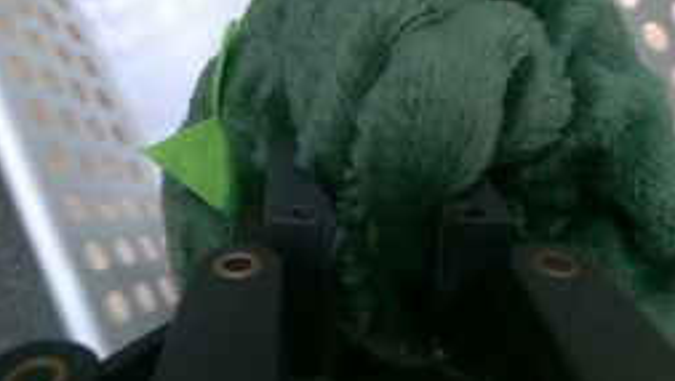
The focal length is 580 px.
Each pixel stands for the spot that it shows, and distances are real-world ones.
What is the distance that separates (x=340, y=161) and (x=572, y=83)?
39mm

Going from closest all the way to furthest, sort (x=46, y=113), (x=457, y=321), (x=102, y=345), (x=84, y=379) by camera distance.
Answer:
1. (x=84, y=379)
2. (x=457, y=321)
3. (x=102, y=345)
4. (x=46, y=113)

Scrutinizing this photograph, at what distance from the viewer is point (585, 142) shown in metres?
0.09

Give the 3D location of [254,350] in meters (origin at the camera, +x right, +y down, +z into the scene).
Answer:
(-0.008, 0.016, 0.059)

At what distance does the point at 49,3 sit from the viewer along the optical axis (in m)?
0.19

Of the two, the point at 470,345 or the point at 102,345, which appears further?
the point at 102,345

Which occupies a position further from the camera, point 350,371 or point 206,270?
point 350,371

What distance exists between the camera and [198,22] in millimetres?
212

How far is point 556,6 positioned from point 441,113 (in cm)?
3.3

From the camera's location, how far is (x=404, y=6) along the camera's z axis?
0.232 ft

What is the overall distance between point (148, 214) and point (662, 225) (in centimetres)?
15.0

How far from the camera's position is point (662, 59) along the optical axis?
16.1 cm

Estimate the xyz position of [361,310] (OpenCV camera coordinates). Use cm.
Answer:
(0.3, 1.7, 8.3)

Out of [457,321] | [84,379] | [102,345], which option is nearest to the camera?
[84,379]

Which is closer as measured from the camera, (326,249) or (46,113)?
(326,249)

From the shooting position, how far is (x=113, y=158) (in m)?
0.18

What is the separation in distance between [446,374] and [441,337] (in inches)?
0.50

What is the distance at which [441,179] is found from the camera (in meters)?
0.07

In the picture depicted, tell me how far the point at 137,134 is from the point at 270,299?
0.16 metres

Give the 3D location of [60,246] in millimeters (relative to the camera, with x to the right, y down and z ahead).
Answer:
(-66, 13, 135)

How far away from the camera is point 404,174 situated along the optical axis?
7.4 centimetres

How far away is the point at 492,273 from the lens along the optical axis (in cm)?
7.8

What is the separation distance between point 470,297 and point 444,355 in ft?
0.03
